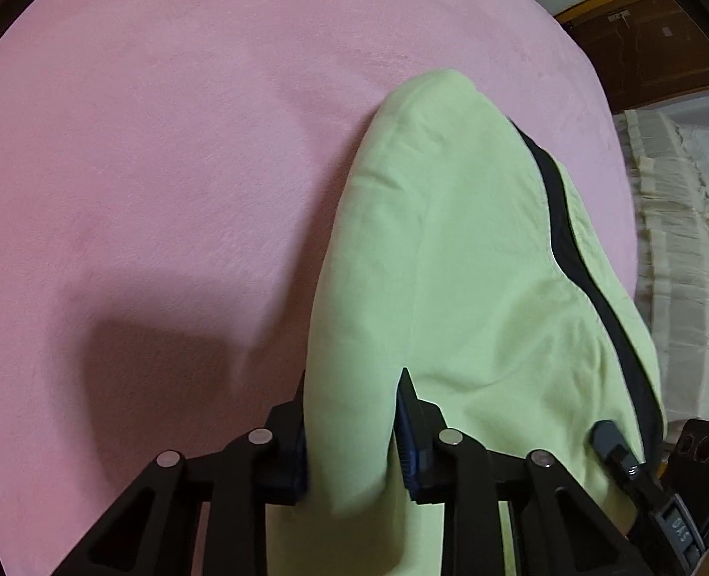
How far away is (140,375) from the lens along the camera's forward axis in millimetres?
98

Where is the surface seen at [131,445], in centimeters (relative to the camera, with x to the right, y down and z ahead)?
(-9.5, 6.6, 9.2)

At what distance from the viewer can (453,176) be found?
0.515ft

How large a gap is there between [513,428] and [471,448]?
0.383ft

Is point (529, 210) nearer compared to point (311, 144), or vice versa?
point (311, 144)

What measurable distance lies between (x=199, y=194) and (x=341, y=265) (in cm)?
7.0

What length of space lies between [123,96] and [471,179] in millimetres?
194

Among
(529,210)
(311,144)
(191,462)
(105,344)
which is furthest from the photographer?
(529,210)

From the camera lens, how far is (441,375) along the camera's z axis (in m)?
0.140

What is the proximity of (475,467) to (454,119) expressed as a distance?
0.583ft

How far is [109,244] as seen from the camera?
94 mm

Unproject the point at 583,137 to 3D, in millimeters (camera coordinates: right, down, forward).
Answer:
(365, -246, 344)

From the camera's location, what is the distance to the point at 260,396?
11.9 centimetres

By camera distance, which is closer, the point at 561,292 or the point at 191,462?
the point at 191,462

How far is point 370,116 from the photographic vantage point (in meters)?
0.155

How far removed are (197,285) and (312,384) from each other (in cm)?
6.3

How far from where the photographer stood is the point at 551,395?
0.567 ft

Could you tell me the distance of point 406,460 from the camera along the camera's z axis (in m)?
0.072

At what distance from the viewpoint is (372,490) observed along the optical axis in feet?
0.245

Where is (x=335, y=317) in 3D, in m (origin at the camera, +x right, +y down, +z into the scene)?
(-0.006, 0.009, 0.092)

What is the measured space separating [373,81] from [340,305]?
0.149 meters

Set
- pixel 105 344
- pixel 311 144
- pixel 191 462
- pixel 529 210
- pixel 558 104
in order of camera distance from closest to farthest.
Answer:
pixel 191 462 < pixel 105 344 < pixel 311 144 < pixel 529 210 < pixel 558 104
